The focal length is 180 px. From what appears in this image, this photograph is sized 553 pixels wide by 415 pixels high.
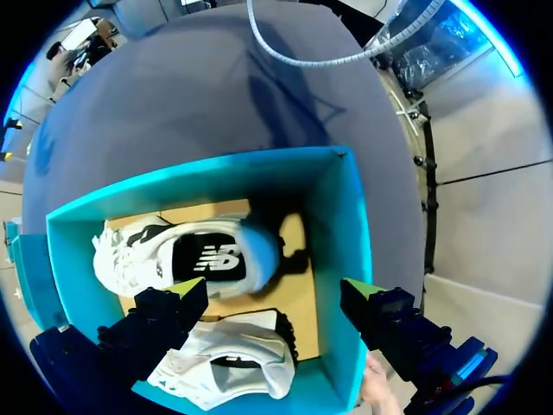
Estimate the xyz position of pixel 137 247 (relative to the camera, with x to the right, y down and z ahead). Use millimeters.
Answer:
(-141, 37, 147)

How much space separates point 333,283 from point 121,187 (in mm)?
212

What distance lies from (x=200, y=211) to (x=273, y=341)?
19.4 centimetres

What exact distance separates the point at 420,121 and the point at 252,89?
5.897 feet

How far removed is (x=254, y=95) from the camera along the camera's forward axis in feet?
0.849

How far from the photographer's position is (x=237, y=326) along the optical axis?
7.97 inches

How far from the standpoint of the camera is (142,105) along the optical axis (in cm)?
24.4

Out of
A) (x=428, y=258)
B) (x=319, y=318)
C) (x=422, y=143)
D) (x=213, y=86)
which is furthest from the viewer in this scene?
(x=422, y=143)

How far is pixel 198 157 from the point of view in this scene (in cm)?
24.8

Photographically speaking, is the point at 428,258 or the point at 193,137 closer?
the point at 193,137

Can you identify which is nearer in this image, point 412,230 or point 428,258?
point 412,230

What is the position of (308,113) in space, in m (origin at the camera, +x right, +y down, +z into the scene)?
(0.055, -0.159, 0.263)

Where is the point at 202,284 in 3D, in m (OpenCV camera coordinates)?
(-0.042, 0.042, 0.095)

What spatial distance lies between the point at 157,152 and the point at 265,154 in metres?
0.236

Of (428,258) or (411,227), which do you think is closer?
(411,227)

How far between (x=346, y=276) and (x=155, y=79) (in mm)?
470

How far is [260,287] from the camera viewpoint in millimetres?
122

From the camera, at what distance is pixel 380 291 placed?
0.238ft

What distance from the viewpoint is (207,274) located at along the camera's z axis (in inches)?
7.43

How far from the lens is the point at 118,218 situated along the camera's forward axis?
22.1 cm

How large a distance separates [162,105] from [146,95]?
6.7 cm

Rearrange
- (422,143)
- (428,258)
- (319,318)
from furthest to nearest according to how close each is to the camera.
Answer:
(422,143)
(428,258)
(319,318)

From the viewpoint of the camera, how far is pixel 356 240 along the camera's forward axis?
0.118 m
